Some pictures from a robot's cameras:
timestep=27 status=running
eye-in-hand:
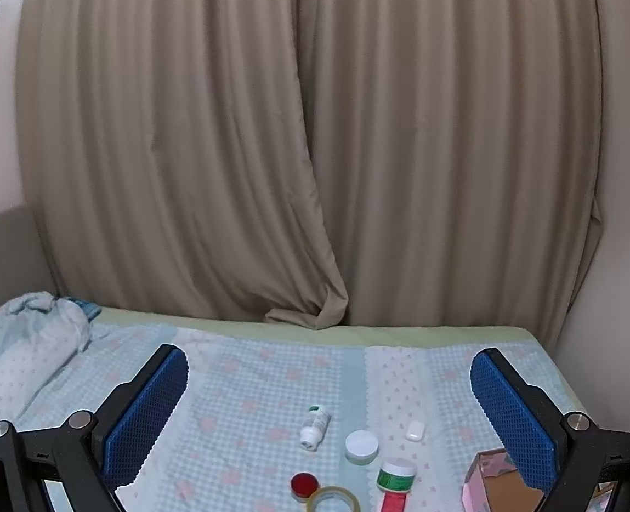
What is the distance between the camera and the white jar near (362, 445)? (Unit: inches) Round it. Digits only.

25

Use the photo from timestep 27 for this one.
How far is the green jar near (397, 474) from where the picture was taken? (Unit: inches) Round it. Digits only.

21

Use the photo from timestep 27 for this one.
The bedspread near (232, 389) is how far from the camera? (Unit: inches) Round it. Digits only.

32

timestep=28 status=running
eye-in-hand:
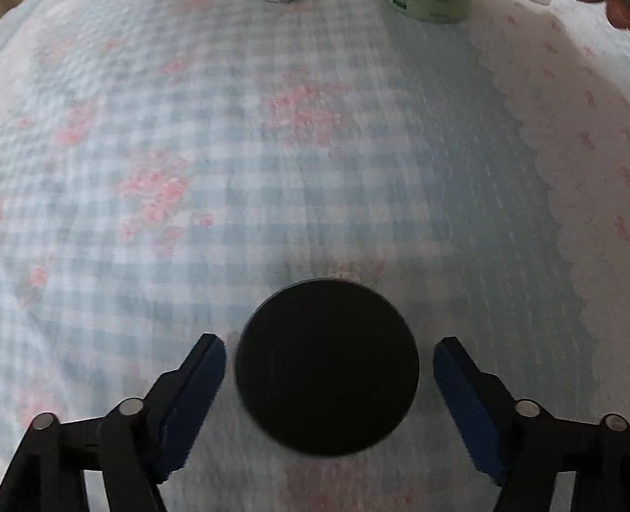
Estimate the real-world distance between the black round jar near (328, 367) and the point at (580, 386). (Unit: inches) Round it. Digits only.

5

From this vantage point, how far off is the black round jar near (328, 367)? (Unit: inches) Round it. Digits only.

4

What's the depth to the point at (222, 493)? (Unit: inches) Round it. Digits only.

4

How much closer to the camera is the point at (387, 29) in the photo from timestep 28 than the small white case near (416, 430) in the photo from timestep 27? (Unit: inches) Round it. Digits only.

19

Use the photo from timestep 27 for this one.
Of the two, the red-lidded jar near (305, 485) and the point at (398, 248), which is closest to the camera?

red-lidded jar near (305, 485)

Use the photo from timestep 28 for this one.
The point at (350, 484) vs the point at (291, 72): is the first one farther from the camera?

no

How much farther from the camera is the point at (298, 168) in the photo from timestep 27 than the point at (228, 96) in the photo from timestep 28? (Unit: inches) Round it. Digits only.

30

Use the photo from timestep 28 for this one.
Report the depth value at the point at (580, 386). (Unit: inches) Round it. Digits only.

4

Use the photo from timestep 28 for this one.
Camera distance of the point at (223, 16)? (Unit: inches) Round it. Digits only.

8

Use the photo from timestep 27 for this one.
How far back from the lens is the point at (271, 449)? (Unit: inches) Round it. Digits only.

25

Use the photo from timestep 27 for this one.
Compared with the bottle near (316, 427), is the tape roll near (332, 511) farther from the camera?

no

